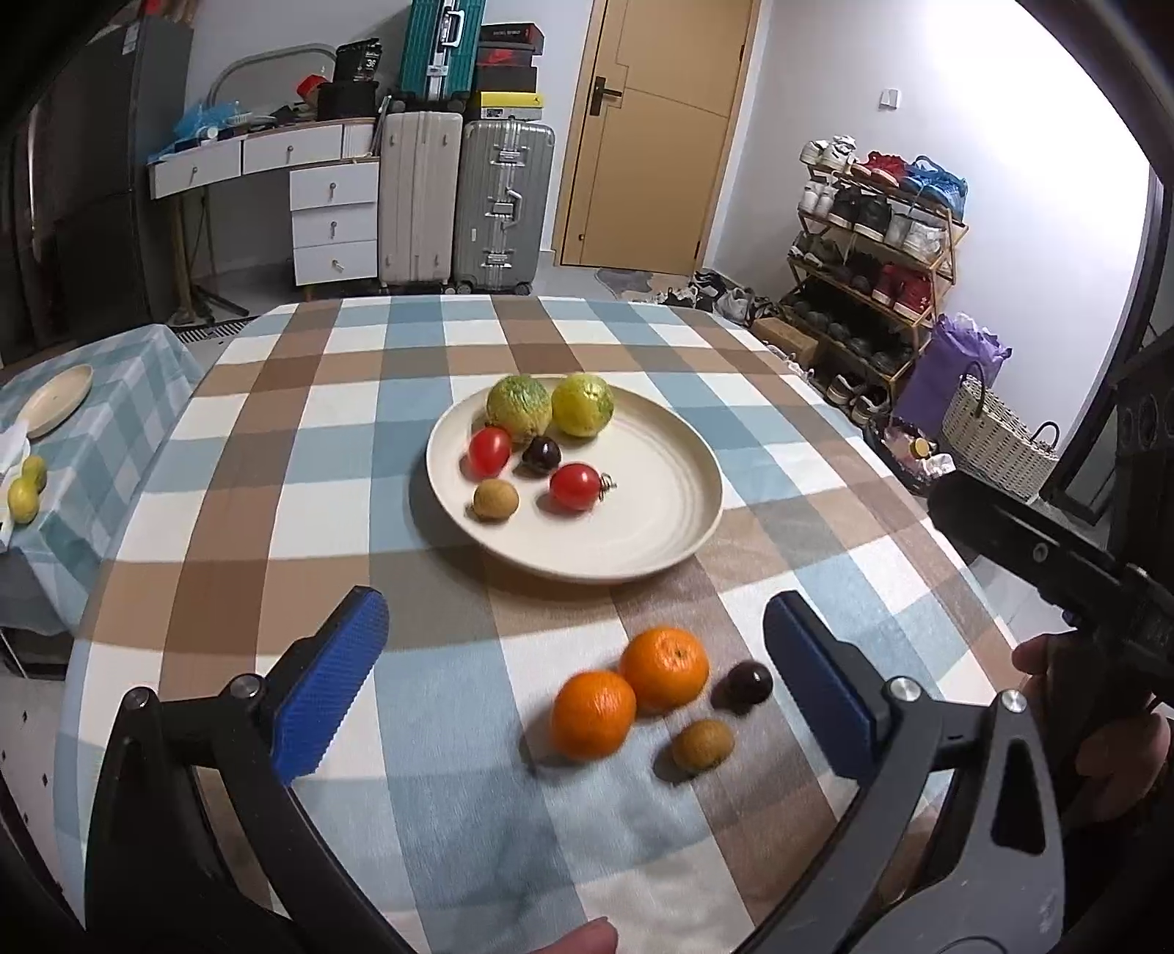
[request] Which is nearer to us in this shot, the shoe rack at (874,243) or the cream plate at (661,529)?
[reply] cream plate
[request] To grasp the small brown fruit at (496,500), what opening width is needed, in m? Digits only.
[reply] 0.030
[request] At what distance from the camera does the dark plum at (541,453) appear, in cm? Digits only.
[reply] 33.2
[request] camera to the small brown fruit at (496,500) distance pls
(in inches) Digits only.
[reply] 11.4
